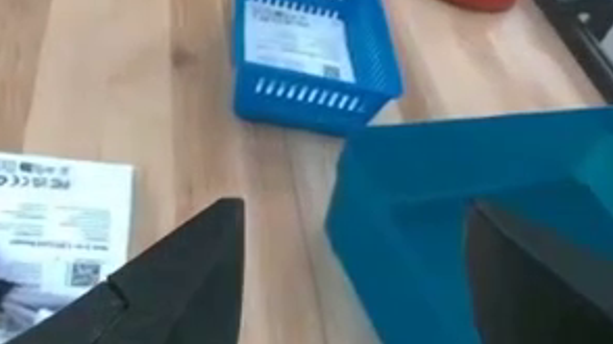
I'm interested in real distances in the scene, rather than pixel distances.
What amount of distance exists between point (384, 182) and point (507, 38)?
0.991 feet

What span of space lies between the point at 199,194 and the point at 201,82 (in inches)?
4.06

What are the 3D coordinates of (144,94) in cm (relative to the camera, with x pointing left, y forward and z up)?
(10.8, 45.0, 5.2)

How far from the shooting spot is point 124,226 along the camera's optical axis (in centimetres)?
35.7

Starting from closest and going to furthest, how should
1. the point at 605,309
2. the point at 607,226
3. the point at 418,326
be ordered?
the point at 605,309 → the point at 418,326 → the point at 607,226

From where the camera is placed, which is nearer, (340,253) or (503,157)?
(340,253)

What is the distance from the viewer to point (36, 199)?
1.152 ft

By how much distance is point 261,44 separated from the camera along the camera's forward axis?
0.519 m

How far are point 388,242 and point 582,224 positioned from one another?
0.213m

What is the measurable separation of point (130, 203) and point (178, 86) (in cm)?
12.4

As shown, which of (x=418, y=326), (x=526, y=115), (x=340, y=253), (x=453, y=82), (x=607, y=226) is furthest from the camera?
(x=453, y=82)

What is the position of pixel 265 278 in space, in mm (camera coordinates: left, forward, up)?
(23, 383, -58)

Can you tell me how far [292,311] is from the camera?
0.375 m

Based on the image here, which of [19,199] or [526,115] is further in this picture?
[526,115]

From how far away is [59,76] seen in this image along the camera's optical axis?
438mm

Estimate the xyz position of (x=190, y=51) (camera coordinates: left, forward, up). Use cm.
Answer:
(8.6, 49.6, 9.0)

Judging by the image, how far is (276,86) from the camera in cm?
44.0

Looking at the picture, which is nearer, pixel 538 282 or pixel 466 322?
pixel 538 282

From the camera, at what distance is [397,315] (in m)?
0.356

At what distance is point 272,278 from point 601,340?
12.62 inches

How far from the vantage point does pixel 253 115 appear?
0.461 m

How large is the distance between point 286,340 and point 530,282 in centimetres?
28.9

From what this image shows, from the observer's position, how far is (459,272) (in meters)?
0.431
